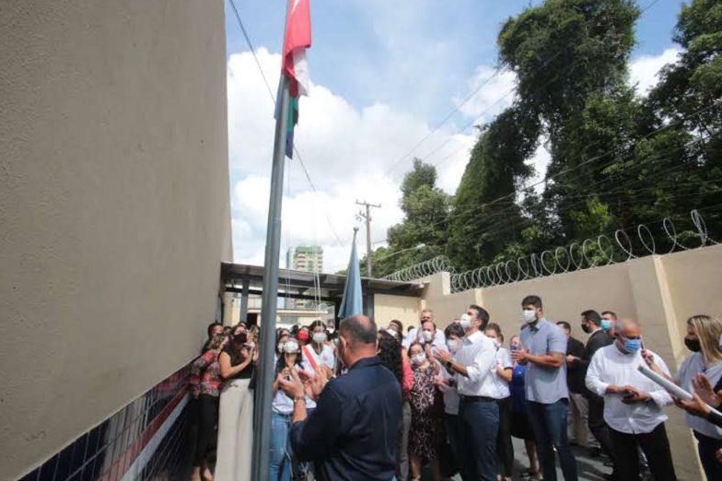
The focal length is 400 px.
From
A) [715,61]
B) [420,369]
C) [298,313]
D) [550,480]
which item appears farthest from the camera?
[298,313]

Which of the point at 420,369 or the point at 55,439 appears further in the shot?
the point at 420,369

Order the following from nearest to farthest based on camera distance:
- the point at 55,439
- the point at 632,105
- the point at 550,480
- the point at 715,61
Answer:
the point at 55,439, the point at 550,480, the point at 715,61, the point at 632,105

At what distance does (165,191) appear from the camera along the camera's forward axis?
2815mm

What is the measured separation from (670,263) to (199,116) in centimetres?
596

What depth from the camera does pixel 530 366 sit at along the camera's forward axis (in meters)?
4.05

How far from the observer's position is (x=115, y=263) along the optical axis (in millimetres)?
1812

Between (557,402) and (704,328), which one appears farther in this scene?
(557,402)

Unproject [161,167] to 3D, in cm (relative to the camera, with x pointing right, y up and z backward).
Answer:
(-131, 48, -263)

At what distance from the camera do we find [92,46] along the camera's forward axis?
1.45 m

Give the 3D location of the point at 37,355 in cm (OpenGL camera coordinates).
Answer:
(-95, -34, -117)

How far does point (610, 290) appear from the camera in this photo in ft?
20.3

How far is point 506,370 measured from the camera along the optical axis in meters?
4.25

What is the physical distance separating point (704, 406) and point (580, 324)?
4389 mm

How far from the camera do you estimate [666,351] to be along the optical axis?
4.99 metres

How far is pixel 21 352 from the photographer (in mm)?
1094

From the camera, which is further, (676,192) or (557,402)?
(676,192)

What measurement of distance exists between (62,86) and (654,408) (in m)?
4.35

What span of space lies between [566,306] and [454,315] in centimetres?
407

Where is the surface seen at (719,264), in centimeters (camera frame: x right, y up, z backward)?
(413, -28, -462)

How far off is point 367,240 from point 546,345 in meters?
20.0

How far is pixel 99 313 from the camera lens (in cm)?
163

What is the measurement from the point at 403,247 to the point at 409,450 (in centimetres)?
2614
